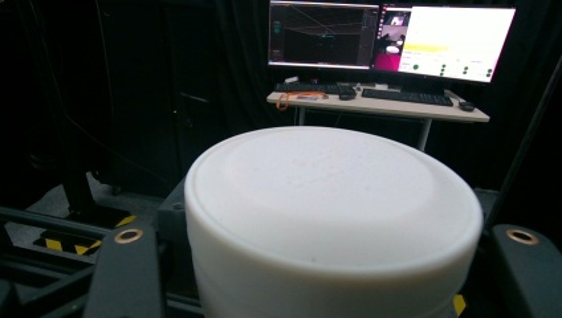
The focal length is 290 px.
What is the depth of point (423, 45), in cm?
148.1
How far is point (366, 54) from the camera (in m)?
1.595
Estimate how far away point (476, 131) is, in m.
1.886
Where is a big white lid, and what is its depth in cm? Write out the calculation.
Pixel: (332, 199)
Edges: (187, 221), (481, 221)
Apparent size = 481 - 187 = 294 px
Real size ≈ 6.9 cm
Depth = focal length · real size / apparent size = 290 · 6.9 / 294 = 6.8 cm
